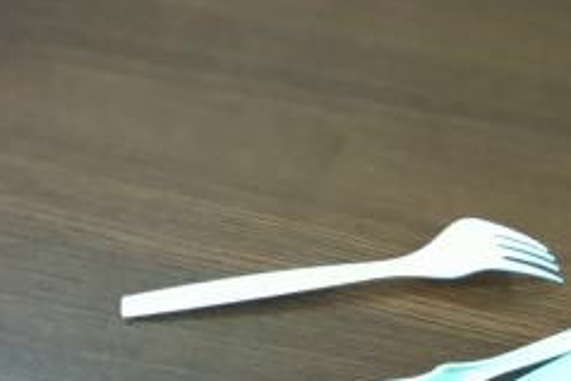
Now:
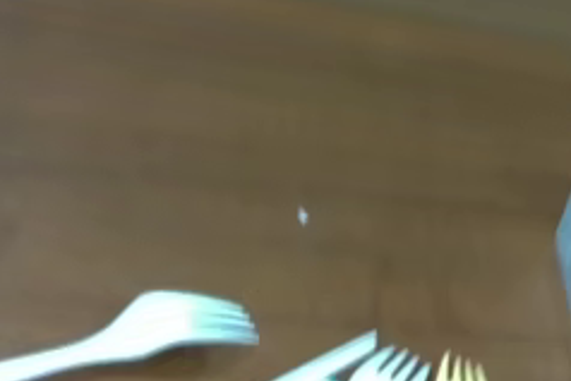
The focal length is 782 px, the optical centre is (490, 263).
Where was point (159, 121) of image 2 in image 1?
[472, 59]
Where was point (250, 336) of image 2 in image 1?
[555, 276]
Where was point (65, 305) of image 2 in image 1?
[384, 221]
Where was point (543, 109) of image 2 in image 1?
out of view
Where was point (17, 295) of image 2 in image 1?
[342, 206]
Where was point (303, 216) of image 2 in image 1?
out of view
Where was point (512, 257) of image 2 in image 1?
out of view
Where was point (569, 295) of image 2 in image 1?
out of view
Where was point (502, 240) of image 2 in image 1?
out of view
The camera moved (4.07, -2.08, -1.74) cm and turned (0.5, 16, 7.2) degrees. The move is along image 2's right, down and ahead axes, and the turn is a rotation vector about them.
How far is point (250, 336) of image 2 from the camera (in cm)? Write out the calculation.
In image 1: (555, 276)
Lens distortion: small
Corrected for the turn = (555, 276) rotated by (-0.5, -16, -7.2) degrees = (337, 289)
Shift in x = 337 − 250 = 87 px
Pixels from centre = 337 − 490 = -153 px
Depth = (focal length × move right − pixels from centre × move ahead) ÷ shift = (782 × 4.07 − (-153) × (-1.74)) ÷ 87 = (3182.74 − 266.22) ÷ 87 = 2916.52 ÷ 87 = 33.5 cm
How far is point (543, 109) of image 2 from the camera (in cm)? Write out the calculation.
In image 1: out of view, so can't triangulate
Estimated depth ≈ 56.5 cm
